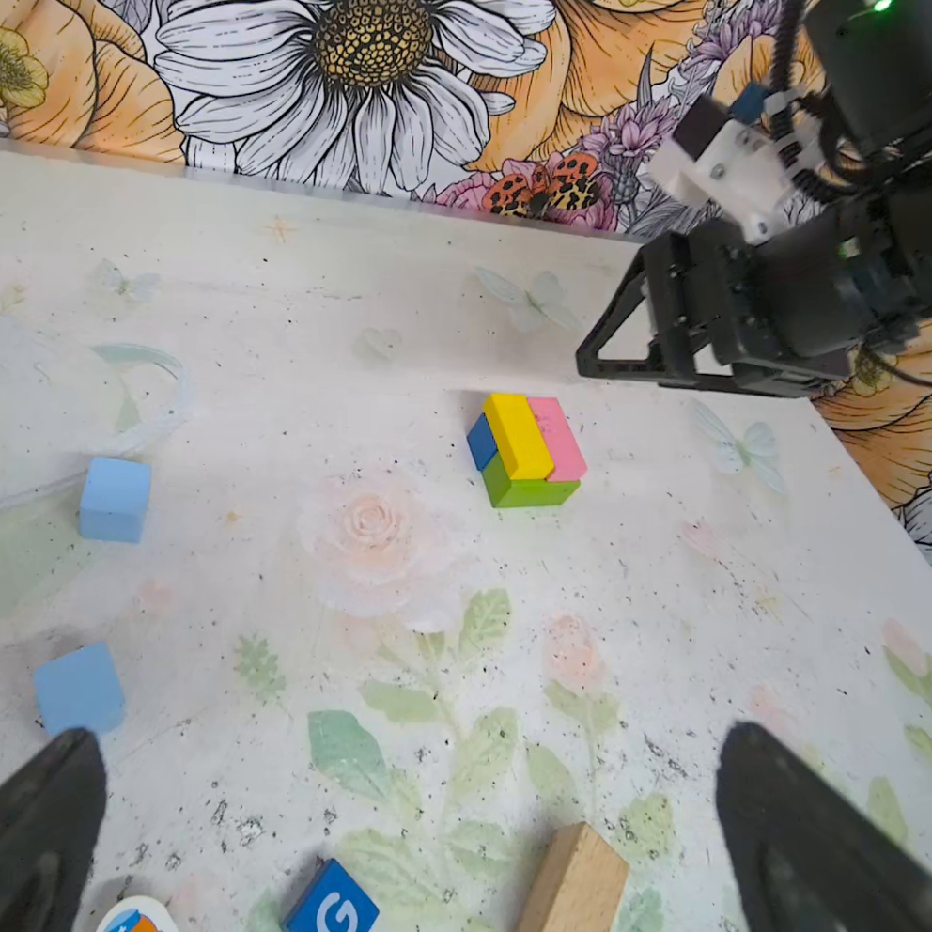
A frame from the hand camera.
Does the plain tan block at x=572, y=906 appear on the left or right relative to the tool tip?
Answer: Right
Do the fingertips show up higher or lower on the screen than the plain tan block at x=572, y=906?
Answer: Higher
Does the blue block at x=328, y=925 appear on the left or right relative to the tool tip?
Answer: Left
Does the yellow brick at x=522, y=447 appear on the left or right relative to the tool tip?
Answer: Right
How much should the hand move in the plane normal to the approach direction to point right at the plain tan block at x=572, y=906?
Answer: 7.5 cm to the right; 23.8 cm down
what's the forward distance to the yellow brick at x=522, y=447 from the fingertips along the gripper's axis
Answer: ~31.6 cm
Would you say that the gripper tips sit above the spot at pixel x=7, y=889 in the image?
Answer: Yes
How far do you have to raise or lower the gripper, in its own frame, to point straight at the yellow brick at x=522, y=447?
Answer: 13.2 cm down
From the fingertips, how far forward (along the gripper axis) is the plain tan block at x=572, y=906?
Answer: ~10.3 cm
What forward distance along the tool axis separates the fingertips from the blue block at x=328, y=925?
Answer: ~8.6 cm
